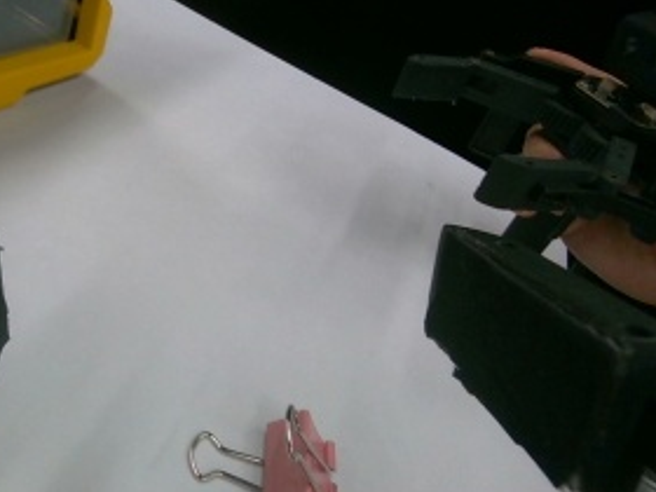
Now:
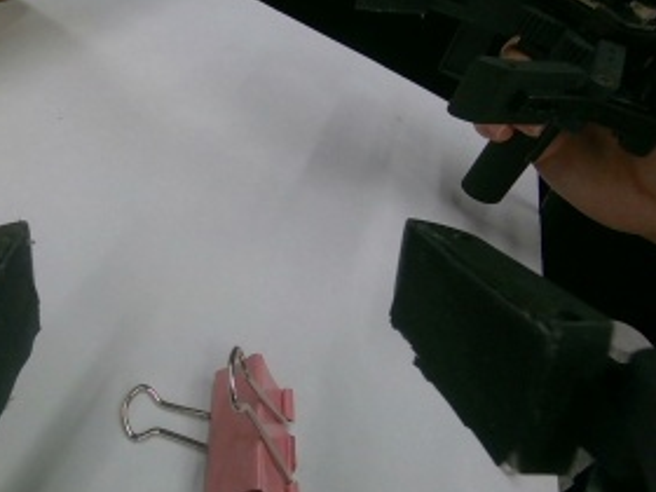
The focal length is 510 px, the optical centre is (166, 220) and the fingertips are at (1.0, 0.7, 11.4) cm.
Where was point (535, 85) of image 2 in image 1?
[551, 180]
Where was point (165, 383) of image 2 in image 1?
[223, 431]
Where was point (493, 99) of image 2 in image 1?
[513, 190]
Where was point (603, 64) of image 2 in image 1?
[613, 160]
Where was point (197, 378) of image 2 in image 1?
[251, 428]
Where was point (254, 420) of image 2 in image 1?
[304, 468]
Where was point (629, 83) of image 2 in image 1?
[641, 173]
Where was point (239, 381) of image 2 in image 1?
[293, 433]
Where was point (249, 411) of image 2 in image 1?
[301, 460]
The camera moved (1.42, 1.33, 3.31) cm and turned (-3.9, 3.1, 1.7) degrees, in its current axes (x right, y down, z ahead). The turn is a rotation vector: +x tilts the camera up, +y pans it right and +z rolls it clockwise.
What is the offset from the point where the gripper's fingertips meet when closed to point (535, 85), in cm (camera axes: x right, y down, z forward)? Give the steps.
In image 1: (551, 180)
Lens distortion: small
With the camera's turn undone = (551, 180) rotated by (3.9, -3.1, -1.7) degrees = (510, 136)
Shift in y = 136 - 85 = 51 px
Pixels from centre = 136 - 220 = -84 px
Depth = (focal length * move down - pixels from centre * move ahead) / shift = (510 * 1.33 - (-84) * 3.31) / 51 = (678.3 - (-278.04)) / 51 = 956.34 / 51 = 18.8 cm
Right of the camera ~ 13.8 cm
Down from the camera ~ -5.0 cm
Offset = (right, down, depth) - fingertips = (13.8, -5.0, 18.8) - (1.0, 0.7, 11.4) = (12.8, -5.7, 7.4) cm
Between the fingers? no
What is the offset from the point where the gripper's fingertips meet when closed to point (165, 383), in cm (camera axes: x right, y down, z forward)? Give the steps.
In image 1: (223, 431)
Lens distortion: small
With the camera's turn undone = (223, 431) rotated by (3.9, -3.1, -1.7) degrees = (200, 389)
Shift in x = 200 - 165 = 35 px
Pixels from centre = 200 - 166 = 34 px
Depth = (focal length * move right - pixels from centre * move ahead) / shift = (510 * 1.42 - 34 * 3.31) / 35 = (724.2 - 112.54) / 35 = 611.66 / 35 = 17.5 cm
Right of the camera = (x - centre x) * depth / focal length = (165 - 166) * 17.5 / 510 = 0.0 cm
Down from the camera = (y - centre y) * depth / focal length = (383 - 220) * 17.5 / 510 = 5.6 cm
Offset = (right, down, depth) - fingertips = (0.0, 5.6, 17.5) - (1.0, 0.7, 11.4) = (-1.0, 4.9, 6.1) cm
Between the fingers? no
